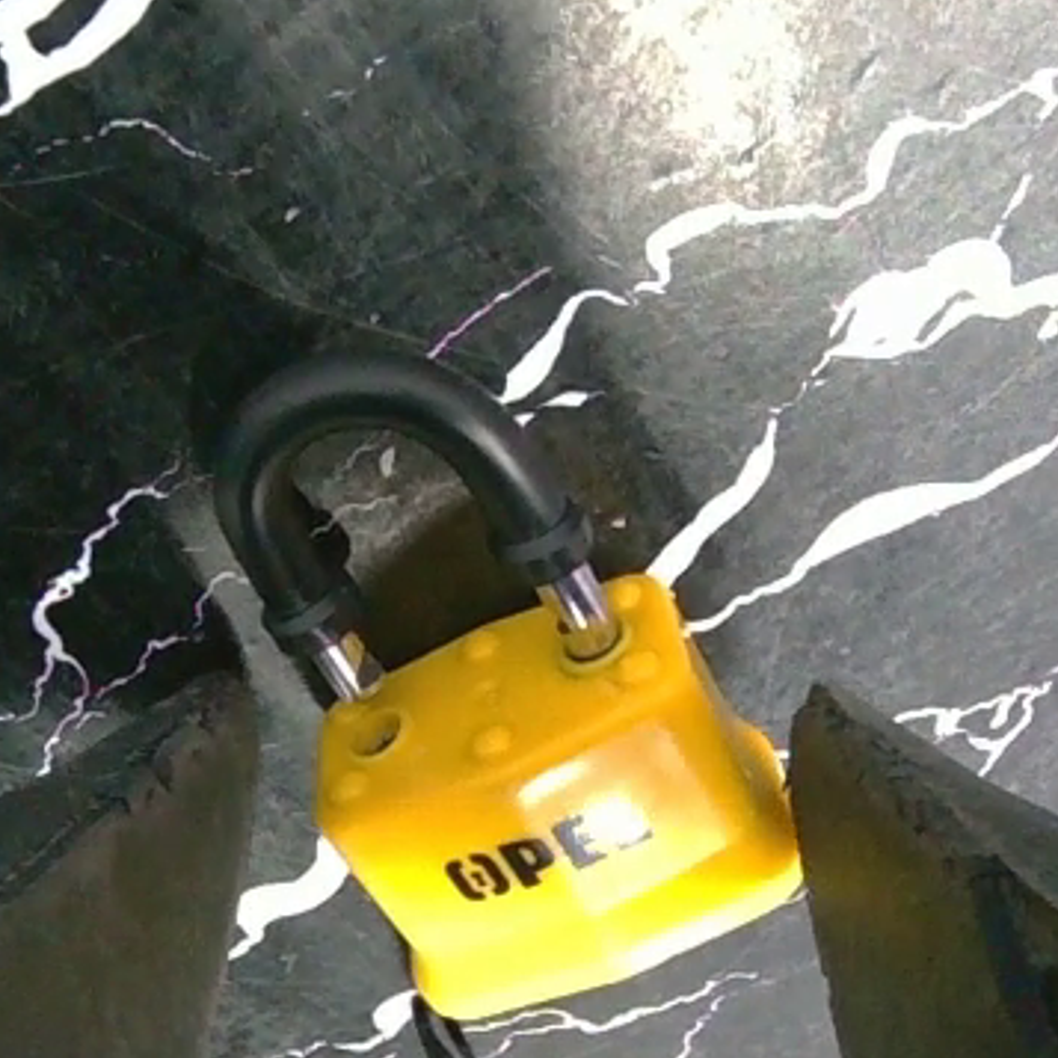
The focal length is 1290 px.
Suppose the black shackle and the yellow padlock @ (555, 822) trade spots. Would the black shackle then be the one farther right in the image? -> yes
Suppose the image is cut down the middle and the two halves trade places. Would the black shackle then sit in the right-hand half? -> yes
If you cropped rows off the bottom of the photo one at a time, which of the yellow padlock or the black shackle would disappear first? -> the yellow padlock
